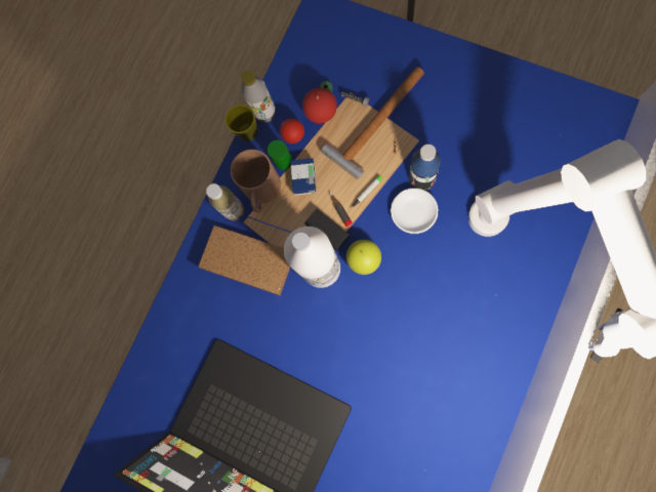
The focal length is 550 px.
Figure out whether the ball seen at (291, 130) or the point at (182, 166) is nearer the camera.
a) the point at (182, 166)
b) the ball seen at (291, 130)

b

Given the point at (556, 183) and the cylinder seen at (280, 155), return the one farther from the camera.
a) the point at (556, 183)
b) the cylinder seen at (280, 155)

b

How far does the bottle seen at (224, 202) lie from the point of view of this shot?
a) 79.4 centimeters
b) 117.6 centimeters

b

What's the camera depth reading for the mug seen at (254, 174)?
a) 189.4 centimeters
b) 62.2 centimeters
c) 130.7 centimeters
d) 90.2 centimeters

c

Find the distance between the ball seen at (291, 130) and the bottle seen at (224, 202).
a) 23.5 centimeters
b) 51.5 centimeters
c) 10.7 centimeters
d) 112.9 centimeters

a

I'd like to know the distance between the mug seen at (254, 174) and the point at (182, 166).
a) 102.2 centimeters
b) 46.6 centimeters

a

